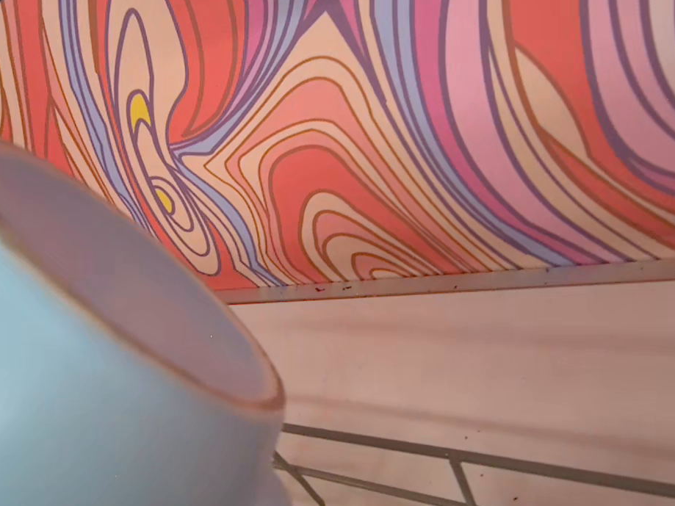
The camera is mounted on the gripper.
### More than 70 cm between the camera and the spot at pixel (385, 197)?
no

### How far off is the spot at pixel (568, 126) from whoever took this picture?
41.1 cm

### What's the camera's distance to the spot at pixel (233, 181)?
50.6 cm

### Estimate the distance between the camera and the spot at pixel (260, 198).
51.5 cm

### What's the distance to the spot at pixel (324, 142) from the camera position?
45.7 cm

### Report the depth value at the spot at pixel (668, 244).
46.2 cm

